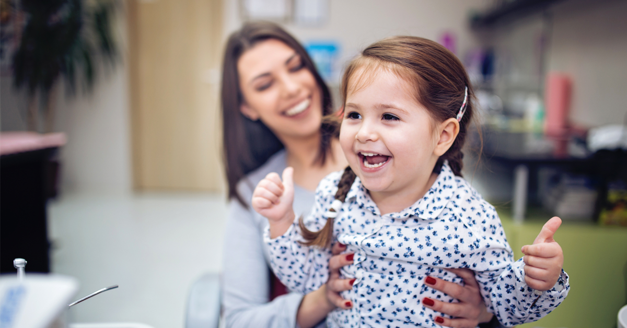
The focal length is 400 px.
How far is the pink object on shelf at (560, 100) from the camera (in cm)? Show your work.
Endpoints: (560, 73), (555, 135)
Physical size: about 30.3 cm
Size in the image = sqrt((560 - 555)^2 + (135 - 73)^2) = 62 px
Depth = focal length * physical size / size in the image = 400 * 30.3 / 62 = 195.5 cm
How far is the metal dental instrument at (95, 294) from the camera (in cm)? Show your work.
Endpoints: (68, 305), (117, 285)
Physical size: about 7.0 cm
Size in the image = sqrt((117 - 68)^2 + (305 - 285)^2) = 53 px
Depth = focal length * physical size / size in the image = 400 * 7.0 / 53 = 52.8 cm
